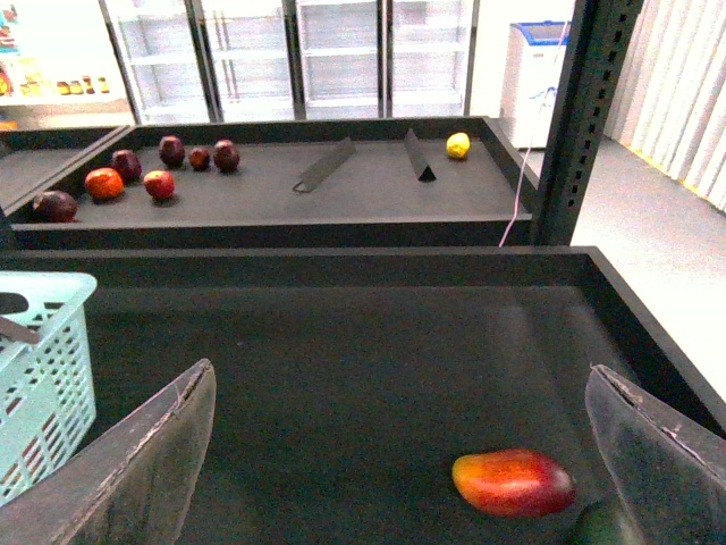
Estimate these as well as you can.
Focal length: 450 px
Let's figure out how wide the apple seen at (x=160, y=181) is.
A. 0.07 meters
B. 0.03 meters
A
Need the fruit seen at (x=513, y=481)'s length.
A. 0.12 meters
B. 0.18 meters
A
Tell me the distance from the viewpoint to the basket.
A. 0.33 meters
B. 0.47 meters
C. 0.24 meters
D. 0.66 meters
B
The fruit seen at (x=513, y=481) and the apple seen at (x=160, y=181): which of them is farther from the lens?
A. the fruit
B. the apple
B
